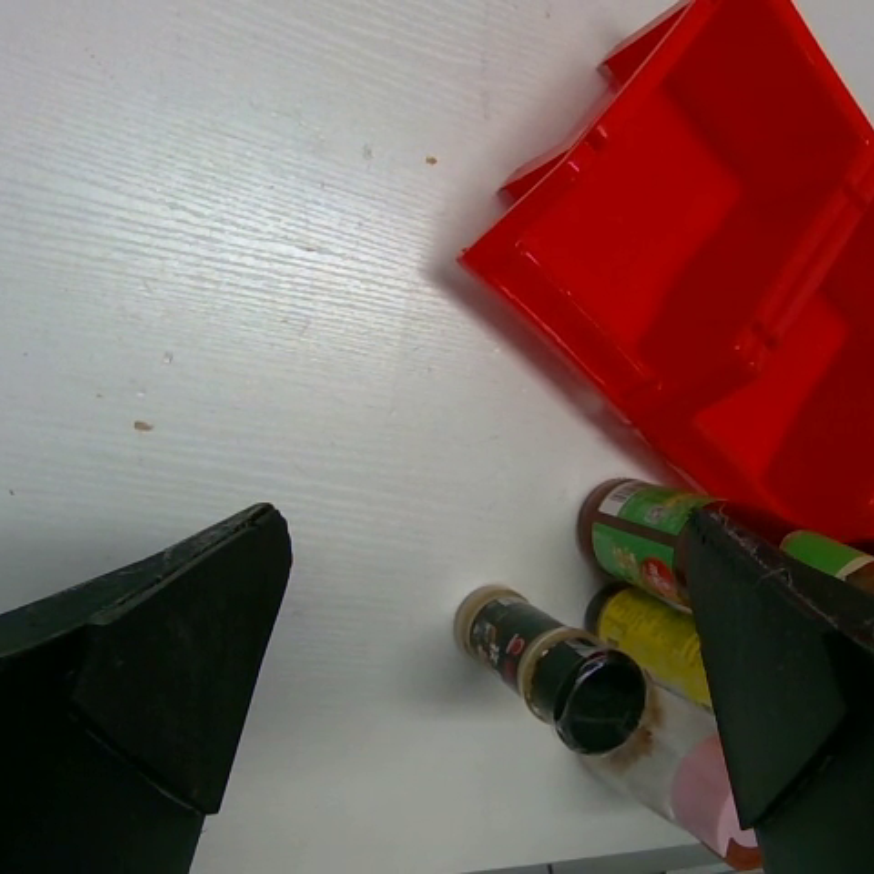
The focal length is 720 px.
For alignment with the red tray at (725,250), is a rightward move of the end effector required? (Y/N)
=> Y
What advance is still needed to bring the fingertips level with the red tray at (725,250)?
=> 228 mm more.
